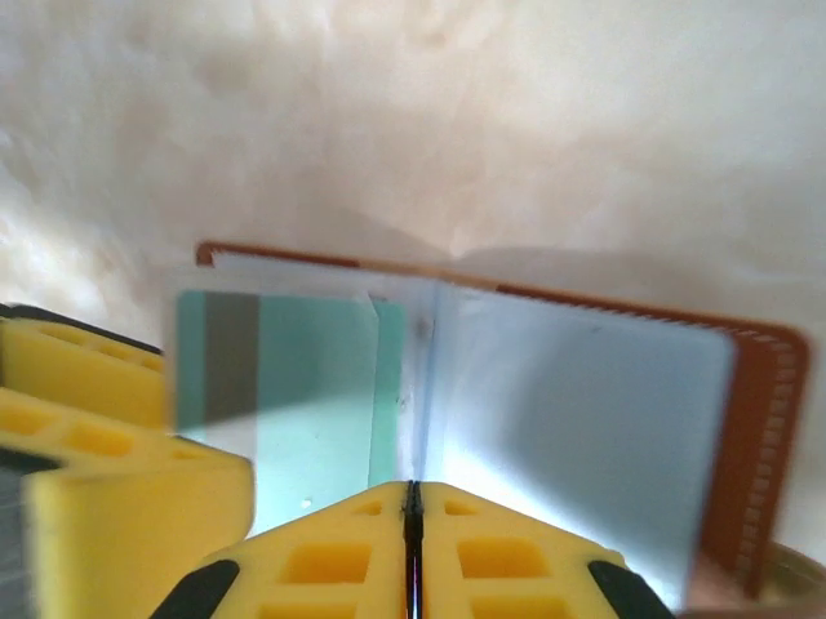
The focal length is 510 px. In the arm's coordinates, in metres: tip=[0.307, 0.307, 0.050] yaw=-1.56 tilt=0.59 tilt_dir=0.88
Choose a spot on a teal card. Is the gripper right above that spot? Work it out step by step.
Teal card: pixel (303, 387)
Where the gripper would land: (464, 462)
Error right in the image ≈ -0.039 m
Error up in the image ≈ 0.015 m
Image right, in the arm's axes = (cos(yaw), sin(yaw)) = (cos(-1.56), sin(-1.56)) = (0.011, -1.000)
Image up, in the arm's axes = (-sin(yaw), cos(yaw)) = (1.000, 0.011)
Move = error right × image right + error up × image up = -0.039 × (0.011, -1.000) + 0.015 × (1.000, 0.011) = (0.015, 0.039) m
Goal = tip + move = (0.307, 0.307) + (0.015, 0.039) = (0.322, 0.346) m
Distance to move = √(0.015² + 0.039²) = 0.042 m
Lined up (within 0.02 m)? 0.042 ≥ 0.02, so no
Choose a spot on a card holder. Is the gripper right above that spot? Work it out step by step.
Card holder: pixel (762, 426)
Where the gripper would land: (464, 462)
Error right in the image ≈ 0.056 m
Error up in the image ≈ 0.015 m
Image right, in the arm's axes = (cos(yaw), sin(yaw)) = (cos(-1.56), sin(-1.56)) = (0.011, -1.000)
Image up, in the arm's axes = (-sin(yaw), cos(yaw)) = (1.000, 0.011)
Move = error right × image right + error up × image up = 0.056 × (0.011, -1.000) + 0.015 × (1.000, 0.011) = (0.016, -0.056) m
Goal = tip + move = (0.307, 0.307) + (0.016, -0.056) = (0.323, 0.251) m
Distance to move = √(0.016² + (-0.056)²) = 0.058 m
Lined up (within 0.02 m)? 0.058 ≥ 0.02, so no
